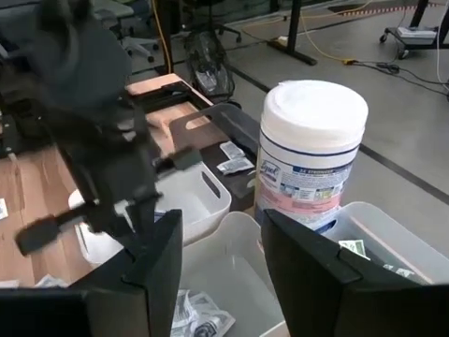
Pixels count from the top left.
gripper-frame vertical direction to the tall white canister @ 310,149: down
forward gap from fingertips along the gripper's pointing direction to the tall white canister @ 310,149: 19 cm
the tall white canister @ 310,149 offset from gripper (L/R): 10 cm to the right
